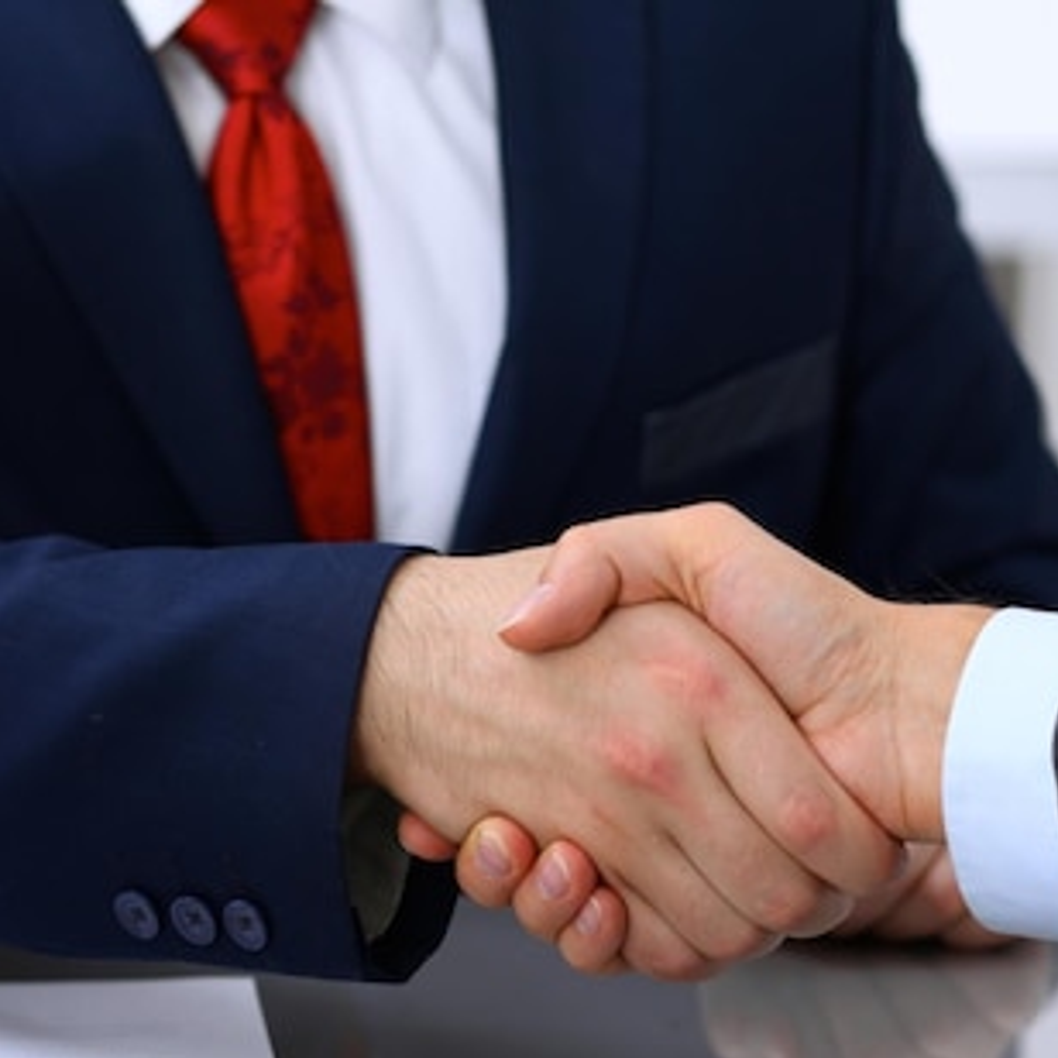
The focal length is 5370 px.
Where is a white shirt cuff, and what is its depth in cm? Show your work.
Position in the image: (1011, 774)
Edges: (1008, 932), (1018, 609)
Size in the image = √((1018 − 1008)² + (932 − 609)²) = 323 px
Physical size ≈ 10.6 cm
Distance = focal length × physical size ÷ size in the image = 5370 × 10.6 ÷ 323 = 176.2 cm
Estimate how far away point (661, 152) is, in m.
2.128
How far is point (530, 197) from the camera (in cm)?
207.7
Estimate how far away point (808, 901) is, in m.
1.828
